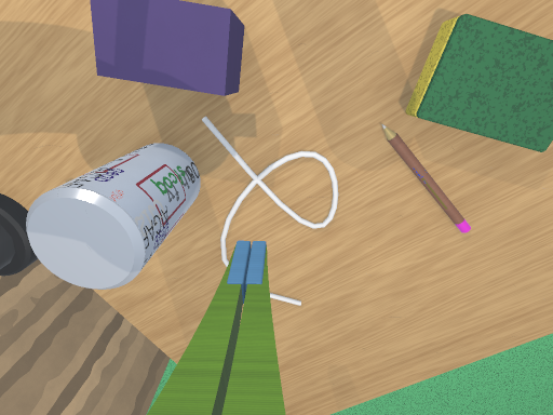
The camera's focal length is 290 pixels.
- remaining TCP advance to the block at (169, 43): 77 millimetres
- the block at (169, 43) lateral position vs fingertips: Left: 54 millimetres
- the sponge at (488, 82) left or right of hand: Right
